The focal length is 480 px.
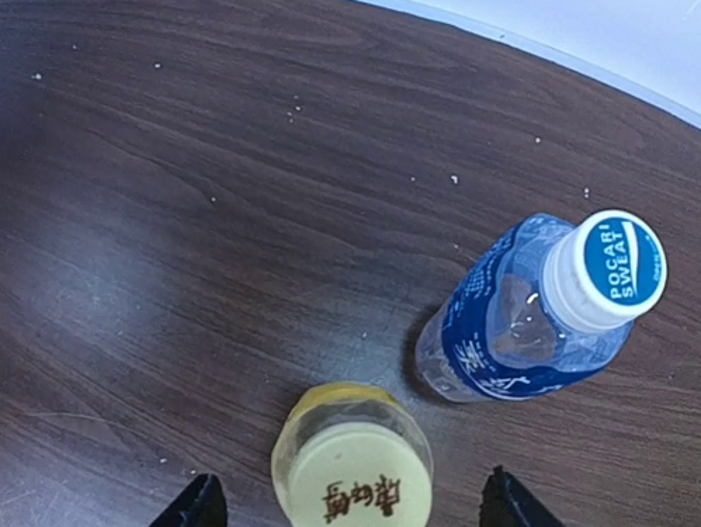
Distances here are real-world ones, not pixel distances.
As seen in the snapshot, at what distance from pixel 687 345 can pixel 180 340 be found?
0.390 metres

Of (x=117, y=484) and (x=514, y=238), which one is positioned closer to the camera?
(x=514, y=238)

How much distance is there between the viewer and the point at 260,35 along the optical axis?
1.289 feet

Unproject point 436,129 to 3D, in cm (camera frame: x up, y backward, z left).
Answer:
(10.6, -36.5, -6.8)

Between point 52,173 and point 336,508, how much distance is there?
0.384 metres

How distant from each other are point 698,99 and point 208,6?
0.507 m

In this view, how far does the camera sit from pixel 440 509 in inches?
11.08

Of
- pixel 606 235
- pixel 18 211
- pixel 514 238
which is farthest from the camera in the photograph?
pixel 18 211

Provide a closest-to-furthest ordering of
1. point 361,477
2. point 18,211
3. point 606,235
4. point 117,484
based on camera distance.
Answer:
point 361,477 < point 606,235 < point 117,484 < point 18,211

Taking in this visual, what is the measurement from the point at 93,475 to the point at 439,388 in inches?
9.64

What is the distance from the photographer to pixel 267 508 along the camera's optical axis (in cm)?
27.9

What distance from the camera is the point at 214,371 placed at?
0.305m

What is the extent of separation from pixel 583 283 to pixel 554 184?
0.895ft

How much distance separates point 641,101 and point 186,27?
1.463ft

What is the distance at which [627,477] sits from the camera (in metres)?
0.286

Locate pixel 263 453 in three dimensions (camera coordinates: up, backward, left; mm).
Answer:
(-123, -290, 56)

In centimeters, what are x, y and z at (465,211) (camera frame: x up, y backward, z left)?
(3.8, -34.5, -8.5)

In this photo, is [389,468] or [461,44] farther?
[461,44]

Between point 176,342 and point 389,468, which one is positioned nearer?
point 389,468

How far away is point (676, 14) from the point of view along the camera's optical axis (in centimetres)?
31.0

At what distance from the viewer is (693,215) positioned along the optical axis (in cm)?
35.2

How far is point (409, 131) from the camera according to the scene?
36.4 cm

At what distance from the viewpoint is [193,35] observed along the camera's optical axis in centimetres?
39.3
